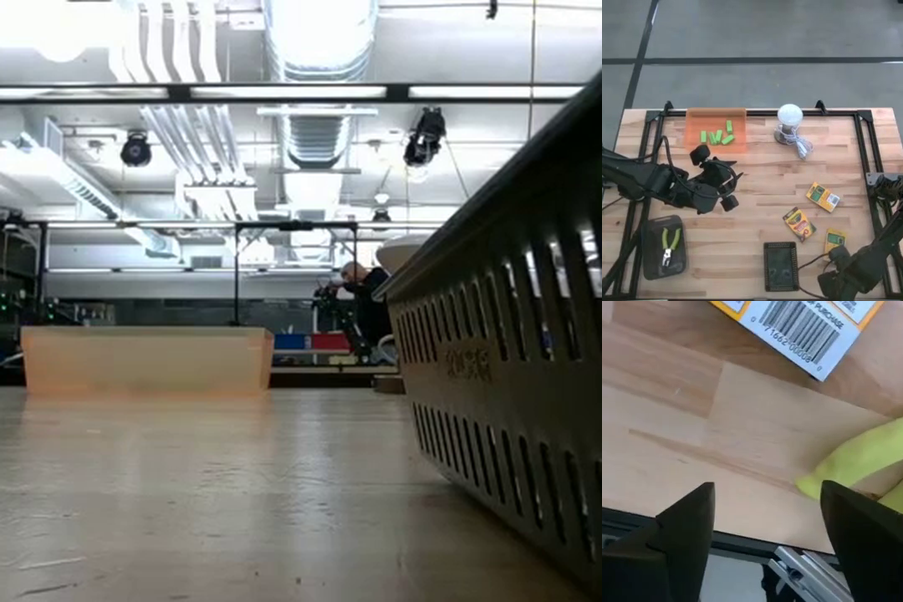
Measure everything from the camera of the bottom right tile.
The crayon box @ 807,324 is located 6.7 cm from the end effector's fingertips.
